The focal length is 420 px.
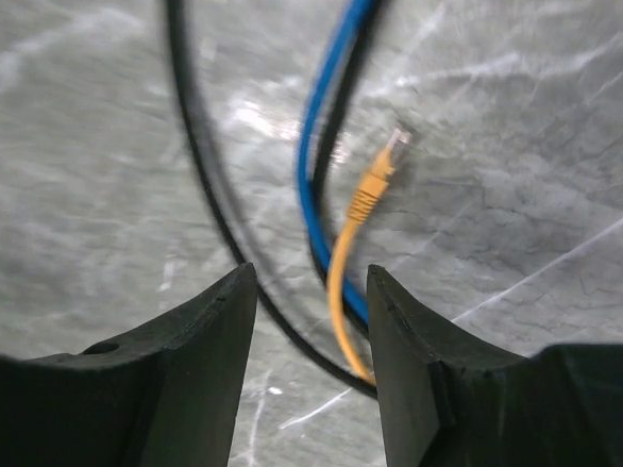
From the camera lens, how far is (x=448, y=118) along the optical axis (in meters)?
0.161

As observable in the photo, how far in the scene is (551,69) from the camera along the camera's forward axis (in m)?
0.143

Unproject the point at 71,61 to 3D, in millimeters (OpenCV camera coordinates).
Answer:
(-119, -86, 208)

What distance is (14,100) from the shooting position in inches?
9.10

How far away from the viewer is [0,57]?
222mm

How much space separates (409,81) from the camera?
0.160 m

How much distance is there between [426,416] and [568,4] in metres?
0.143

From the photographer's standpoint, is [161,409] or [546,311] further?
[546,311]

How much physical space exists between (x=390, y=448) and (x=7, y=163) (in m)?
0.271

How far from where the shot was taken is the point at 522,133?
155mm

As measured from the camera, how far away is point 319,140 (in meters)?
0.182

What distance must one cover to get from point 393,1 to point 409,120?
0.044 metres

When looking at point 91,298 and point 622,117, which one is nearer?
point 622,117

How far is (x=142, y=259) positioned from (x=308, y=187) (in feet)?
0.397

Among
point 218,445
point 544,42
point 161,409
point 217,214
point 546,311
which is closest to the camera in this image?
point 161,409

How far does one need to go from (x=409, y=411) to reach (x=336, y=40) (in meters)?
0.135

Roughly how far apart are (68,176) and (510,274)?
0.240m

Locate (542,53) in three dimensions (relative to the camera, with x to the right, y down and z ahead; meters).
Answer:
(0.081, -0.063, 0.142)

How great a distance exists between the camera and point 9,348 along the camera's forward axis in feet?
1.132

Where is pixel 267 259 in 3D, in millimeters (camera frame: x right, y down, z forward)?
(-23, 13, 219)

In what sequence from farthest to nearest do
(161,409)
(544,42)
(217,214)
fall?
(217,214) → (544,42) → (161,409)

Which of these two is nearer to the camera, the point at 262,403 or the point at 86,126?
the point at 86,126

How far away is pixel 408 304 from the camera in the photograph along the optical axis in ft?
0.340
